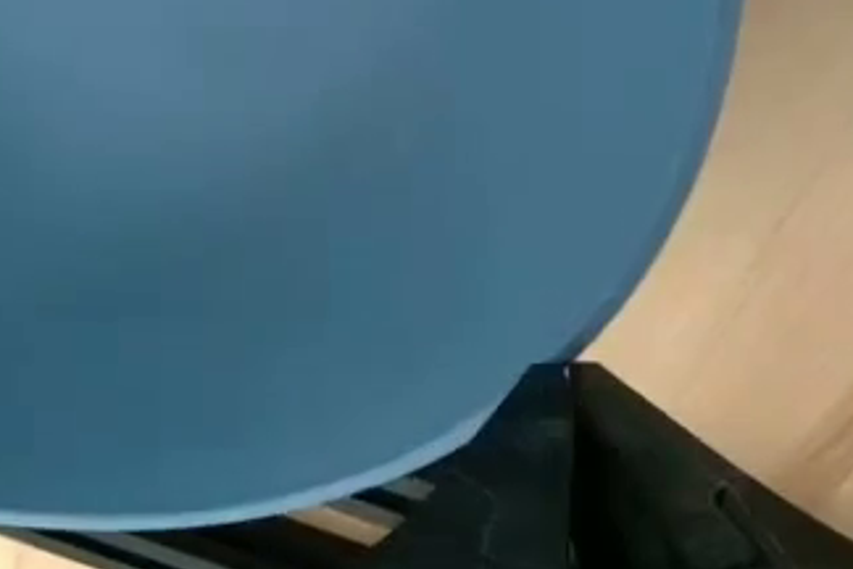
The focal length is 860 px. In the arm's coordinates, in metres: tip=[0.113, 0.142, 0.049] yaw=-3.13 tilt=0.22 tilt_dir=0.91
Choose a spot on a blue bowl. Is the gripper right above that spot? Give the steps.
Blue bowl: pixel (190, 75)
Spot straight below the gripper: (603, 198)
Offset right in the image ≈ -0.069 m
Offset up in the image ≈ 0.028 m
Image right, in the arm's axes = (cos(yaw), sin(yaw)) = (cos(-3.13), sin(-3.13)) = (-1.000, -0.012)
Image up, in the arm's axes = (-sin(yaw), cos(yaw)) = (0.012, -1.000)
Move = offset right · image right + offset up · image up = -0.069 · (-1.000, -0.012) + 0.028 · (0.012, -1.000) = (0.069, -0.027) m
Target = tip + move = (0.113, 0.142) + (0.069, -0.027) = (0.182, 0.115) m
Distance to move = √(0.069² + (-0.027)²) = 0.074 m
Lined up (within 0.02 m)? 0.074 ≥ 0.02, so no
